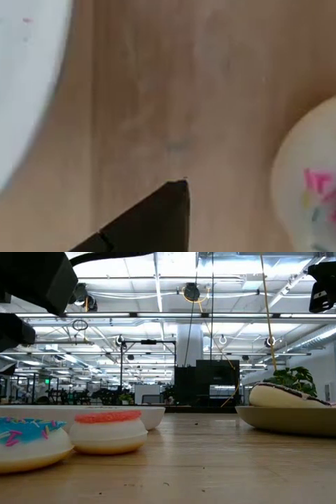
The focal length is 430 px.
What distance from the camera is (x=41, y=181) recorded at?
0.429 ft

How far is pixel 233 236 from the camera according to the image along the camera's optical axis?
0.422 feet

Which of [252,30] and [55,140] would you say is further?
[55,140]

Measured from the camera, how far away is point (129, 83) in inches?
4.50

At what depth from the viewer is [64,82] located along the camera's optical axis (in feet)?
0.384

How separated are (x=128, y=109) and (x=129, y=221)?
0.042 meters

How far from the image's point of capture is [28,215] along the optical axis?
136mm

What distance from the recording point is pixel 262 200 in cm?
12.2

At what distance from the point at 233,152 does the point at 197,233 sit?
0.096 ft

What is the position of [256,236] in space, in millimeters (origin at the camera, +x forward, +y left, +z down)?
(127, -26, 33)

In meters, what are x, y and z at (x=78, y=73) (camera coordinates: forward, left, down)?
(0.115, 0.023, -0.014)

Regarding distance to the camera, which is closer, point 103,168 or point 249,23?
point 249,23

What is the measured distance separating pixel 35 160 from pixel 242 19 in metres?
0.070

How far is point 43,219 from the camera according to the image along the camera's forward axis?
0.446ft

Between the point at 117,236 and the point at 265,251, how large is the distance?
0.068 m

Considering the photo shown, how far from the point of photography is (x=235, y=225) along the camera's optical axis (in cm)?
12.7

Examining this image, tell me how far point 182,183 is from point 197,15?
1.59 inches

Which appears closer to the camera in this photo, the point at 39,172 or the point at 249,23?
the point at 249,23

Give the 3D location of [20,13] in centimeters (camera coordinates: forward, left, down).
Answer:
(10.6, 3.4, -2.6)

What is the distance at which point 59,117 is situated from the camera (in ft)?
0.398

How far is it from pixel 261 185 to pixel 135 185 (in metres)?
0.036
